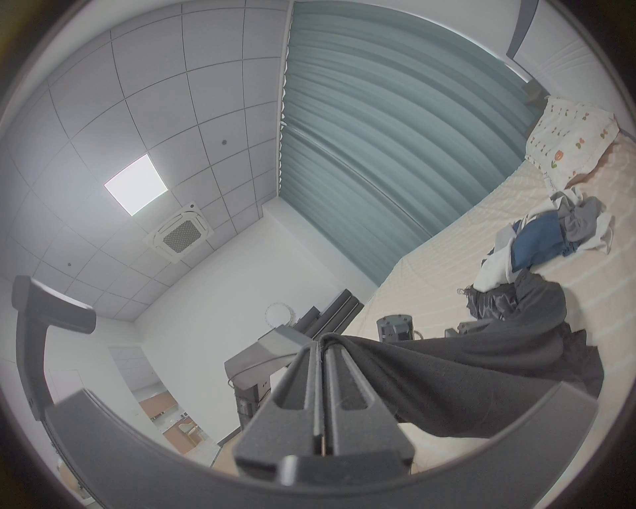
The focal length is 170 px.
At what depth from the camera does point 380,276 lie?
9.575 ft

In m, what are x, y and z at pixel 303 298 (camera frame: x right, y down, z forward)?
(-0.264, 0.833, 3.189)

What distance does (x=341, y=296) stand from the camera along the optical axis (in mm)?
3025

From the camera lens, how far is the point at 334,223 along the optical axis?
2.90 m

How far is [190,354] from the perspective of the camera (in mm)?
2411

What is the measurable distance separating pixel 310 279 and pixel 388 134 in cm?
269.5

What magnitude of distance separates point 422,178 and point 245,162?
2388 millimetres

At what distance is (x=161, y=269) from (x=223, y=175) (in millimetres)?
1920

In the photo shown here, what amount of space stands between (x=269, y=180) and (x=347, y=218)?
168.7 centimetres

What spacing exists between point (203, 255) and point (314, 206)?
2403 millimetres

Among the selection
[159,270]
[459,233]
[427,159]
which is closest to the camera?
[459,233]

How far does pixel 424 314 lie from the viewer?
0.67 m

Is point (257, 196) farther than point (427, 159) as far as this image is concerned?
Yes

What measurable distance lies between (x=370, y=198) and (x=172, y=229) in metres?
2.82

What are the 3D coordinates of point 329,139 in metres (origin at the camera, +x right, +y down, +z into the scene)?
(0.146, -1.409, 1.865)

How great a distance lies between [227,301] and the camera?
9.625ft

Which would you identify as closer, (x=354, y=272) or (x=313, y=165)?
(x=313, y=165)

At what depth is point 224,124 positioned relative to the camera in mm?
1592

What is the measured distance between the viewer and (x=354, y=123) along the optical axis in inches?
59.51

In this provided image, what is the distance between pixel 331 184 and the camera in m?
2.36

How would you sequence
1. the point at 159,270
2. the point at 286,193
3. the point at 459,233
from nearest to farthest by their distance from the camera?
the point at 459,233 → the point at 159,270 → the point at 286,193

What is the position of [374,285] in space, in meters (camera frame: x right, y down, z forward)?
(1.083, 0.581, 3.128)
